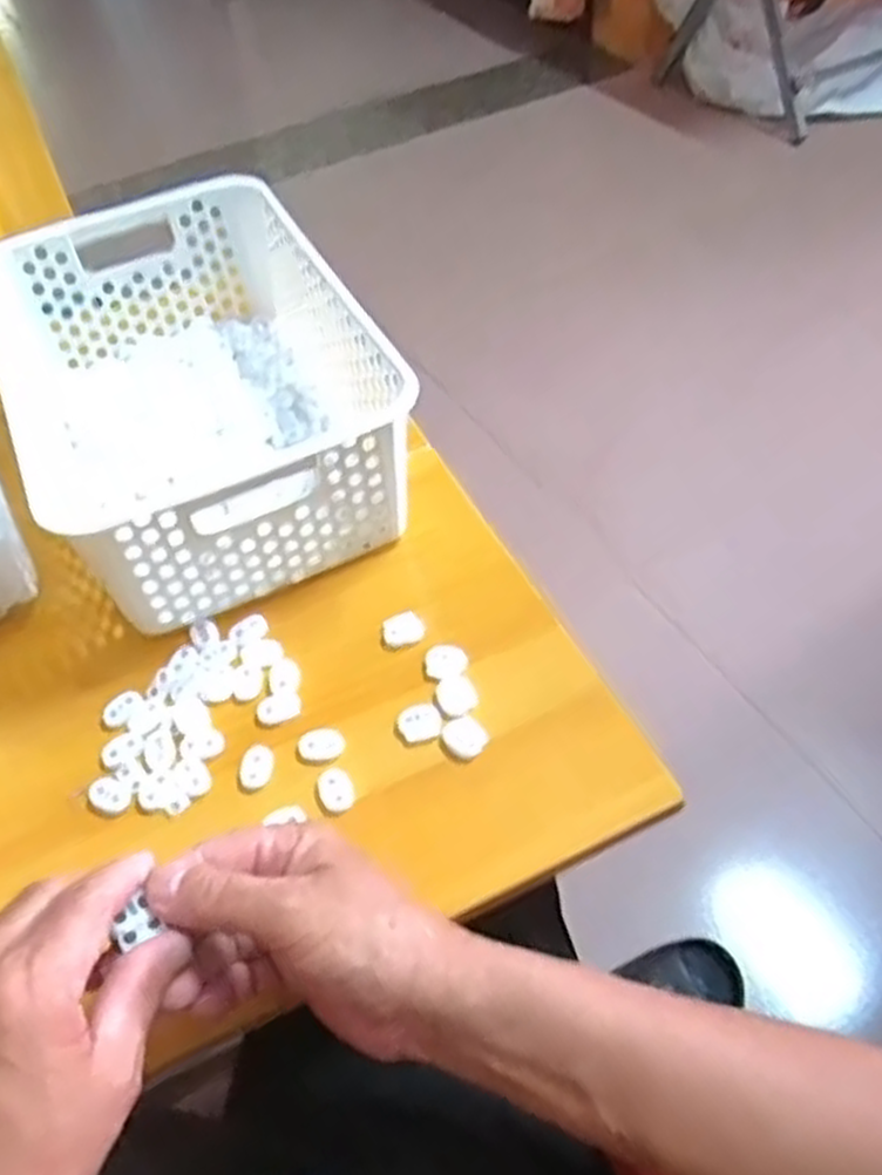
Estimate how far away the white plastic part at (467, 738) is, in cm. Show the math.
Opposite edges: (440, 738), (489, 738)
True size: about 2.5 cm
Size in pixels = 489 - 440 = 49 px
Focal length: about 930 px
Depth = focal length * true size / size in pixels = 930 * 2.5 / 49 = 47.4 cm
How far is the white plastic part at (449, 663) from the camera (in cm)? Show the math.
Opposite edges: (423, 663), (469, 663)
True size: about 2.5 cm
Size in pixels = 469 - 423 = 46 px
Depth = focal length * true size / size in pixels = 930 * 2.5 / 46 = 50.5 cm
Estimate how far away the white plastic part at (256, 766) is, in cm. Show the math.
Opposite edges: (256, 745), (256, 791)
True size: about 2.4 cm
Size in pixels = 791 - 745 = 46 px
Depth = focal length * true size / size in pixels = 930 * 2.4 / 46 = 48.5 cm
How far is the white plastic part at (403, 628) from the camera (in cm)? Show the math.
Opposite edges: (380, 630), (426, 630)
True size: about 2.6 cm
Size in pixels = 426 - 380 = 46 px
Depth = focal length * true size / size in pixels = 930 * 2.6 / 46 = 52.6 cm
